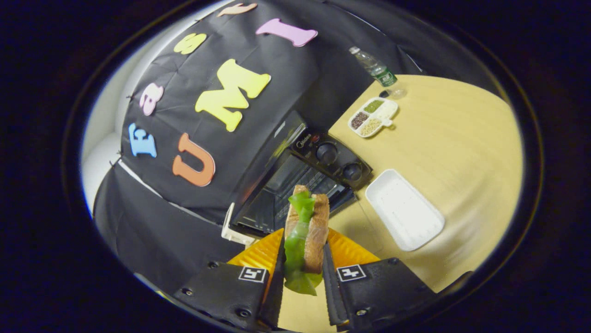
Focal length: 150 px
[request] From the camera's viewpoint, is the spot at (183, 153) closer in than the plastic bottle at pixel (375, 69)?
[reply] No.
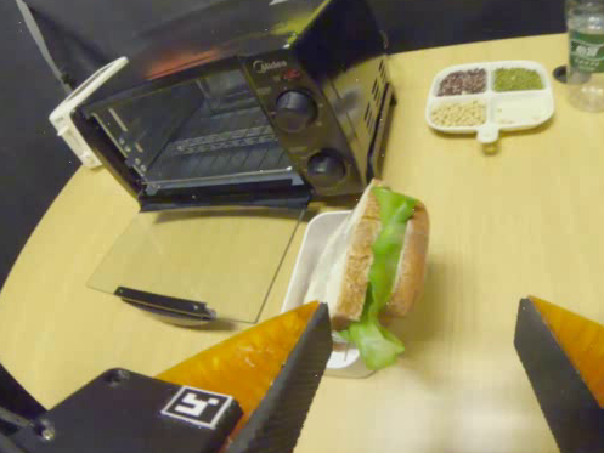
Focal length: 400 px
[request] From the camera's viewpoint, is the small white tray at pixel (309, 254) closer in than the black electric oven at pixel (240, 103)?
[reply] Yes.
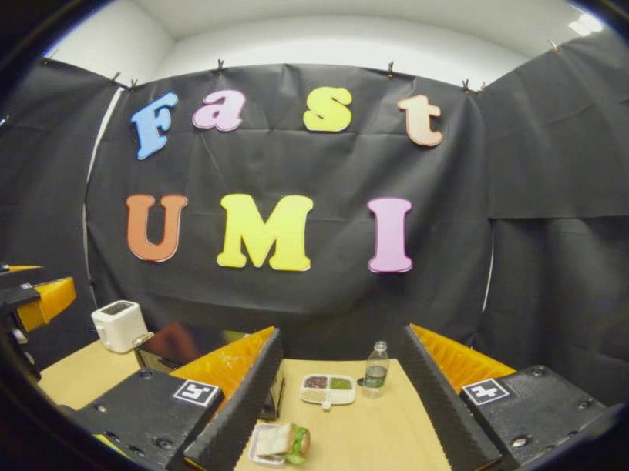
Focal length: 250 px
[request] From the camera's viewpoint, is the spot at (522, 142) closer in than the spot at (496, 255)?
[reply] Yes.
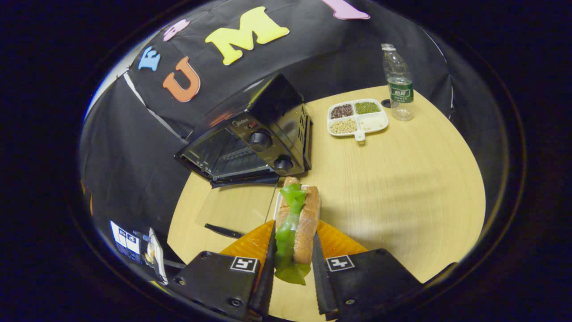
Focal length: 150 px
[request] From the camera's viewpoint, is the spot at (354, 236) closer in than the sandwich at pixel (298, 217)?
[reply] No.
